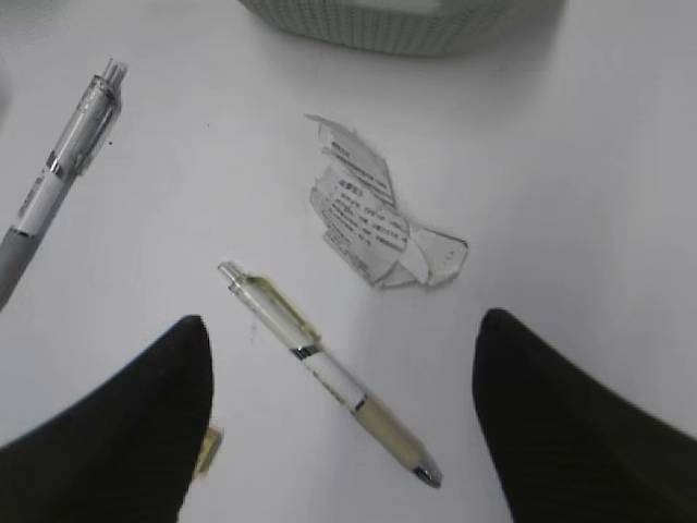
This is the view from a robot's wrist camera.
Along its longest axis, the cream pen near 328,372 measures 0.15 meters.
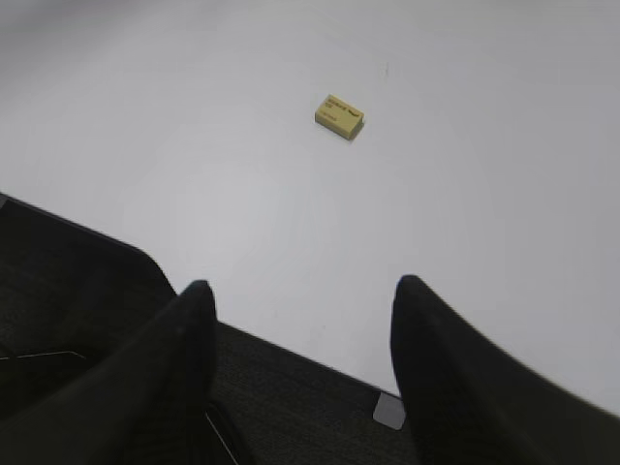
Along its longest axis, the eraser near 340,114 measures 0.04 meters.
